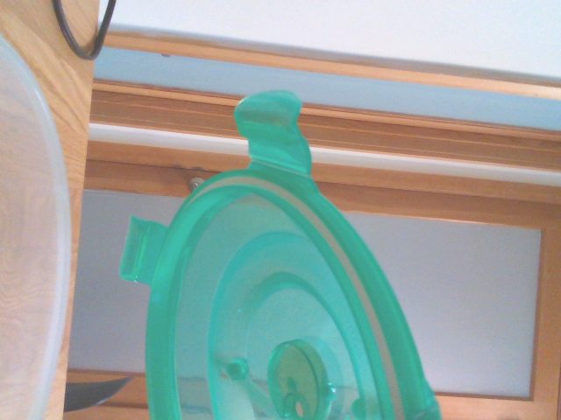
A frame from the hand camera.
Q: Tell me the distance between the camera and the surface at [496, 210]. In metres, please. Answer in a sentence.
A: The distance from the camera to the surface at [496, 210] is 2.45 m.
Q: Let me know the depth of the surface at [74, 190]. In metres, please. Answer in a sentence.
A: The estimated depth of the surface at [74, 190] from the camera is 0.52 m.
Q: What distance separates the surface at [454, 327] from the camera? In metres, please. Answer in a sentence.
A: Seen from the camera, the surface at [454, 327] lies at a depth of 2.49 m.
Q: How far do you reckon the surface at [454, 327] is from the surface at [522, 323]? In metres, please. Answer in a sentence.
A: The surface at [454, 327] and the surface at [522, 323] are 0.34 m apart.
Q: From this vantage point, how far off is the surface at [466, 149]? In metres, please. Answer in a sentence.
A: The image puts the surface at [466, 149] at a depth of 2.05 m.
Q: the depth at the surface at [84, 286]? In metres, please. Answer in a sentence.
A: From the lens, the surface at [84, 286] is about 2.40 m away.
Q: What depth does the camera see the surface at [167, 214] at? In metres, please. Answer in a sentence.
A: The range from the camera to the surface at [167, 214] is 2.38 m.
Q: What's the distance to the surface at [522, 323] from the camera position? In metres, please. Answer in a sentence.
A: The distance from the camera to the surface at [522, 323] is 2.55 m.
